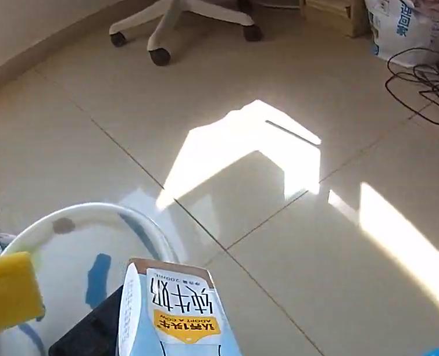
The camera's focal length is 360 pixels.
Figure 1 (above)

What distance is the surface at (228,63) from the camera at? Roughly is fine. It's about 1082 millimeters away.
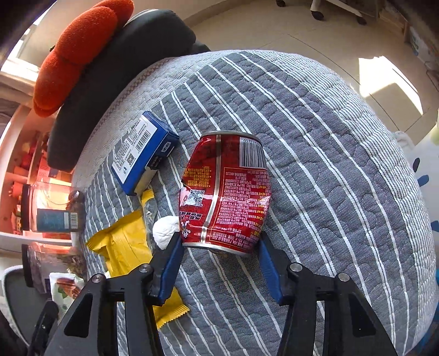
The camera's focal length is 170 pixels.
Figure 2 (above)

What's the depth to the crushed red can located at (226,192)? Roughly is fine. 103 millimeters or so.
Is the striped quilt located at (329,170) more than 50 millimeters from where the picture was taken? Yep
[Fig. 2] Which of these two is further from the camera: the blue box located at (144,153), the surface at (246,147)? Looks like the blue box located at (144,153).
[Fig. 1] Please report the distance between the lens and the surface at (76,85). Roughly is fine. Close to 1173 millimeters.
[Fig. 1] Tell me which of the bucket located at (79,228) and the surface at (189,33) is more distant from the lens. It's the surface at (189,33).
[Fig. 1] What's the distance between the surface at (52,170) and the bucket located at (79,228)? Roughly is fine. Just about 620 millimeters.
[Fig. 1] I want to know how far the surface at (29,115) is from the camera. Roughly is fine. That's 1110 millimeters.
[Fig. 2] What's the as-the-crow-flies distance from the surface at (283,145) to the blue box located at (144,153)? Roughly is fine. It comes to 143 millimeters.
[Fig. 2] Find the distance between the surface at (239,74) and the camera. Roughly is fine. The depth is 160 millimeters.
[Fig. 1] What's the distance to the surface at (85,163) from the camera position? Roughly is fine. That's 859 millimeters.
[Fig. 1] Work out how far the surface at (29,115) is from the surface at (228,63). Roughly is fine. That's roughly 675 millimeters.
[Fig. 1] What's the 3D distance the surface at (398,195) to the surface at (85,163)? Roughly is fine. approx 718 millimeters
